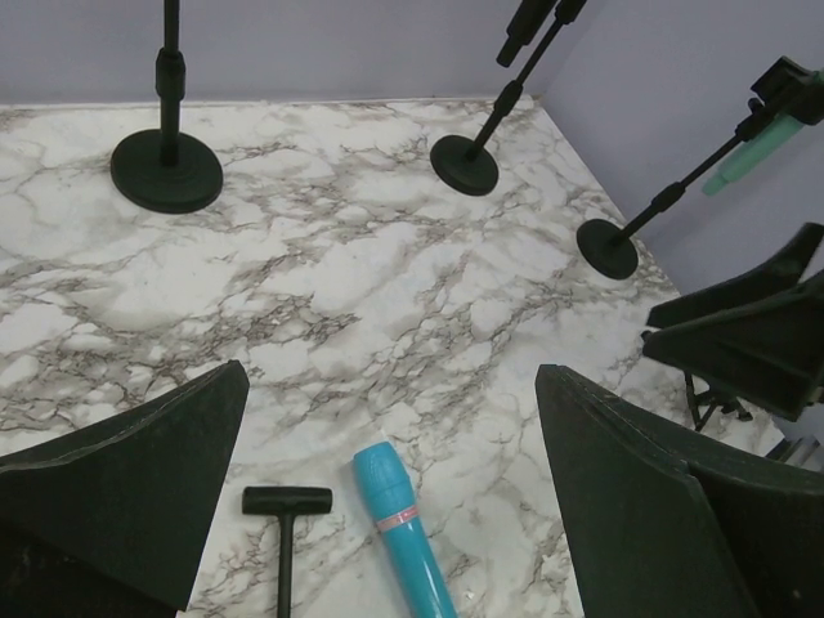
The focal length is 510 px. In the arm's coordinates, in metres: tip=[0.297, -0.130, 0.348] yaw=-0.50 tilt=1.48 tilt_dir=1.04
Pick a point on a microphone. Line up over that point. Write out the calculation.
Microphone: pixel (381, 477)
Where the gripper would land: (246, 553)
Offset right in the image ≈ 0.096 m
Offset up in the image ≈ 0.062 m
Image right, in the arm's axes = (cos(yaw), sin(yaw)) = (cos(-0.50), sin(-0.50)) = (0.878, -0.479)
Image up, in the arm's axes = (-sin(yaw), cos(yaw)) = (0.479, 0.878)
Move = offset right * image right + offset up * image up = 0.096 * (0.878, -0.479) + 0.062 * (0.479, 0.878) = (0.114, 0.008) m
Goal = tip + move = (0.297, -0.130) + (0.114, 0.008) = (0.411, -0.122) m
Distance to move = sqrt(0.114^2 + 0.008^2) = 0.114 m
Lined up before moving (within 0.02 m)? 0.114 >= 0.02, so no
